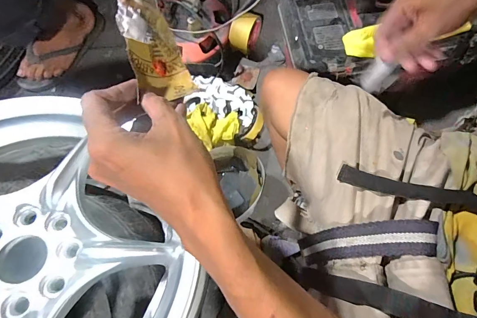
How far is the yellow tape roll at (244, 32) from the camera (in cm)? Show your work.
Edges: (251, 12), (237, 50)
True size ≈ 10.2 cm
Apparent size = sqrt((251 - 237)^2 + (50 - 12)^2) = 40 px
Focal length ≈ 310 px
Distance = focal length * true size / apparent size = 310 * 10.2 / 40 = 79.0 cm
